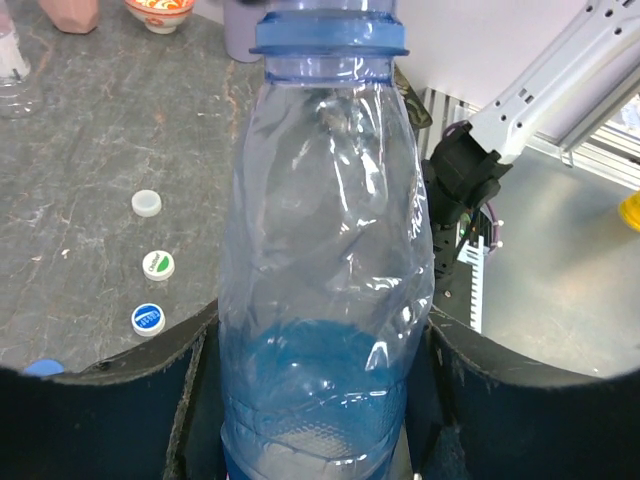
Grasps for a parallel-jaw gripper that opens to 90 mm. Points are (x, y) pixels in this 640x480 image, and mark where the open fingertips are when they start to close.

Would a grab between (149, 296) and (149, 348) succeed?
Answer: Yes

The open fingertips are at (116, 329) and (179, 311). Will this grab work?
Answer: Yes

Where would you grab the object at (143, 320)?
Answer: [[121, 331], [174, 312]]

